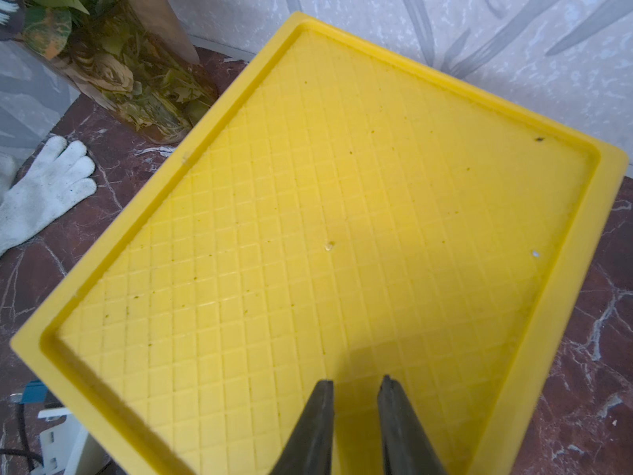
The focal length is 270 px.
Query: Give the distance from the end effector fingertips to the yellow plastic drawer located at [362, 230]. I need it in centimeters. Roughly is fine. Write numbers in words.
Result: Six centimetres.
